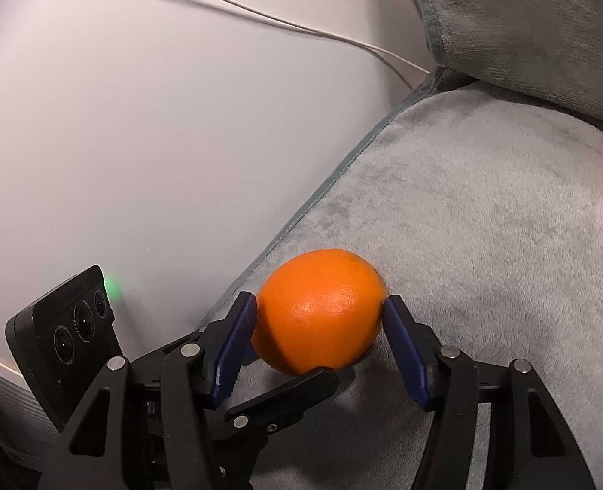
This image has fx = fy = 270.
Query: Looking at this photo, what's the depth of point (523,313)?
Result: 9 centimeters.
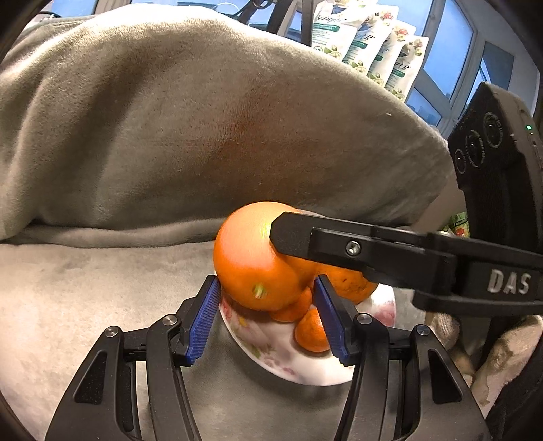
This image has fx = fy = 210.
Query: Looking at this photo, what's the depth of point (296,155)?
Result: 17 centimeters.
